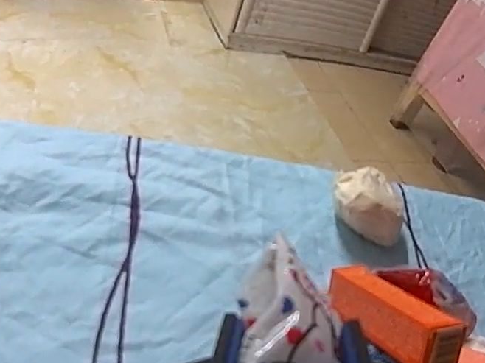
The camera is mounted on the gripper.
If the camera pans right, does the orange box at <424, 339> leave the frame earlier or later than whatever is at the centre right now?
later
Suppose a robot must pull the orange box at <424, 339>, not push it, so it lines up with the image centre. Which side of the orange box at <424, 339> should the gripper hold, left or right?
left
